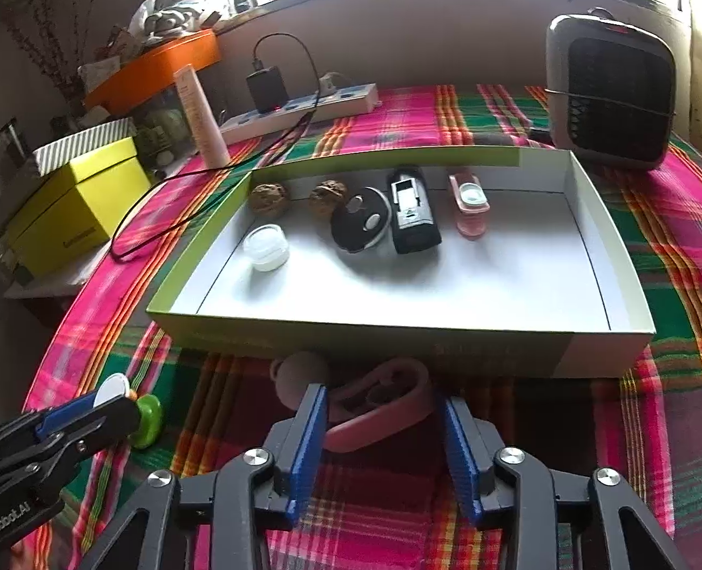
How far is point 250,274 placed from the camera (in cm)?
21.2

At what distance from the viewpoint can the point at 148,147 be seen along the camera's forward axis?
50.6 cm

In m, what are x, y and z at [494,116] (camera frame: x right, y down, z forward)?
(0.158, -0.195, 0.317)

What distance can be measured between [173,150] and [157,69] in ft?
0.538

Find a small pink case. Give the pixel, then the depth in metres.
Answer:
[469,207], 0.175 metres

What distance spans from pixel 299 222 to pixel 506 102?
326 millimetres

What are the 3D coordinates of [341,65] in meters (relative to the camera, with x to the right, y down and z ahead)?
(-0.027, -0.402, 0.510)

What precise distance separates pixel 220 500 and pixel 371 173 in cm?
21.6

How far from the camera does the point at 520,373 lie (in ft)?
0.388

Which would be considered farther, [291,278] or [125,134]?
[125,134]

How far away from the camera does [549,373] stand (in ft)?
0.375

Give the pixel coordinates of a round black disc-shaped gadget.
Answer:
(361, 221)

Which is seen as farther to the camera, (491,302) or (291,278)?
(291,278)

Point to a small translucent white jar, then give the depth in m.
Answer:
[267,248], 0.199 m

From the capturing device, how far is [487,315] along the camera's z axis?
5.81 inches

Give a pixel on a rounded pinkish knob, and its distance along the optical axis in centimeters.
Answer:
[299,374], 13.0 centimeters

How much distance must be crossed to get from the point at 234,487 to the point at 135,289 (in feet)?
0.829

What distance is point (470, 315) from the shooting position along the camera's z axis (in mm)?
150

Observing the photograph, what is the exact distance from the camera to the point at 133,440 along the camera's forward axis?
14.2 cm

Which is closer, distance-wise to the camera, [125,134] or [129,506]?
[129,506]

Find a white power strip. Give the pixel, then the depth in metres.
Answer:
(302, 107), 0.406 metres

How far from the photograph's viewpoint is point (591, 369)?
0.106 m

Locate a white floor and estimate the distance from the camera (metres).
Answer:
(526, 267), 0.160 metres
